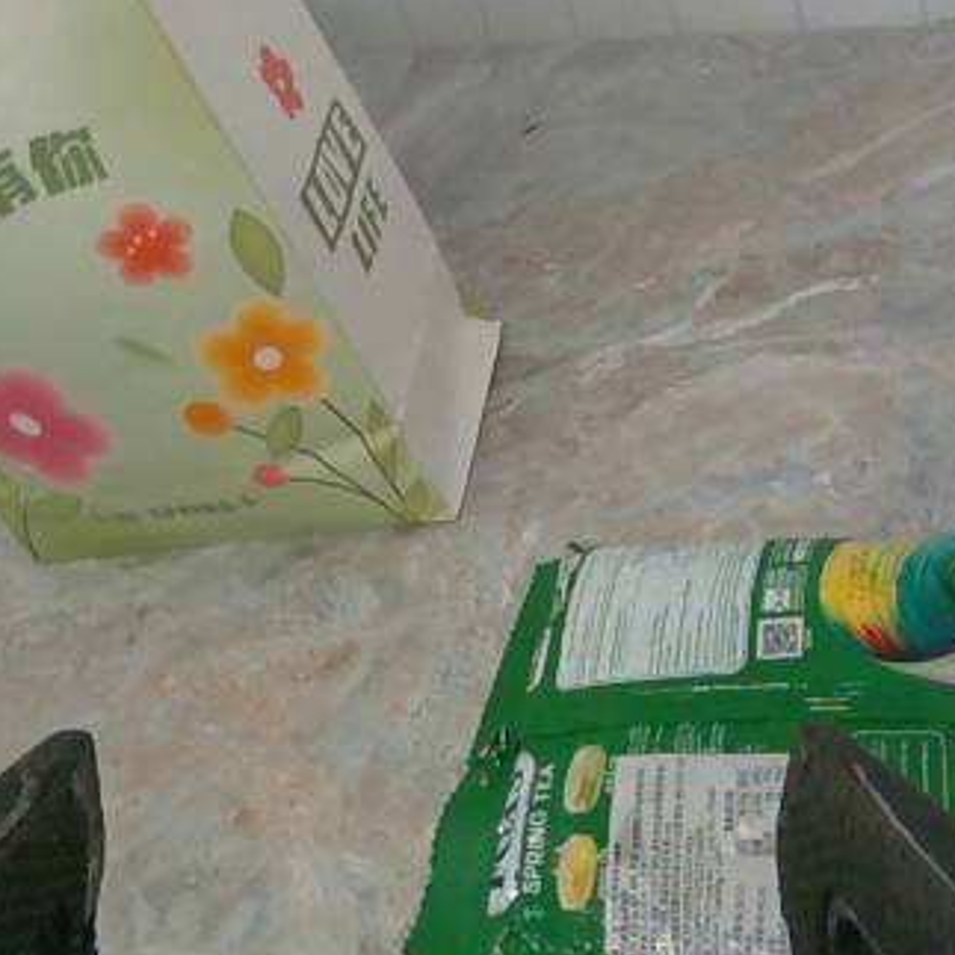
(1) If someone wants the gripper to touch the green packet seen at (764, 752), which way, right or left, should they move it in the camera's view?
Solution: Right.
(2) When laying out callouts, which side of the green packet seen at (764, 752), right or left, is nearer the gripper?
Solution: Left.
